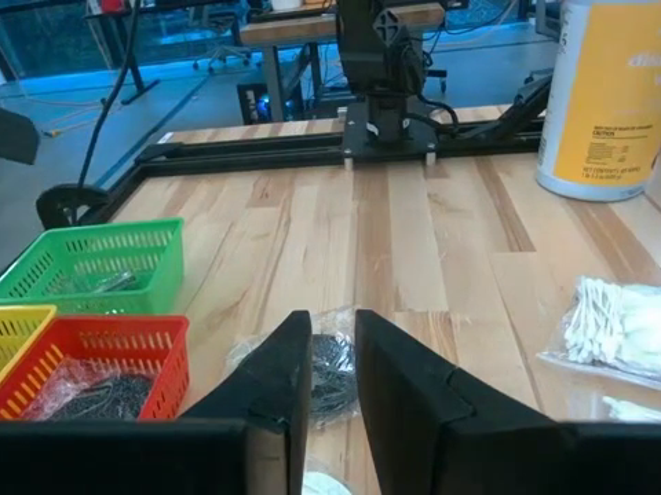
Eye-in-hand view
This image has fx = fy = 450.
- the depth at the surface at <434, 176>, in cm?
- 56.7 centimeters
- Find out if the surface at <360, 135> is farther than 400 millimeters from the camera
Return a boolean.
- true
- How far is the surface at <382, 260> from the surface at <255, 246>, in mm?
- 138 millimeters
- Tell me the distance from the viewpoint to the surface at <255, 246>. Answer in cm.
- 47.8 centimeters
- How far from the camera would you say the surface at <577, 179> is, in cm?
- 47.6 centimeters
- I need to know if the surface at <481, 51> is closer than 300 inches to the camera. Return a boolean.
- true
